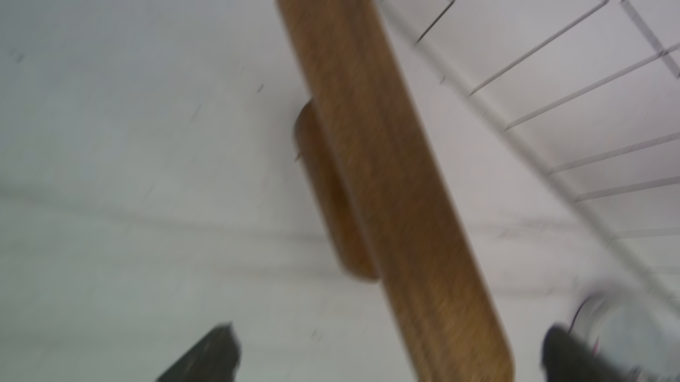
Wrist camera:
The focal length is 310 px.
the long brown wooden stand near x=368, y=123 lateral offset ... Left by 6mm
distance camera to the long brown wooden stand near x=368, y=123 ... 160mm
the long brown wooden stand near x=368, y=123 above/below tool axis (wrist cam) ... Up by 32mm
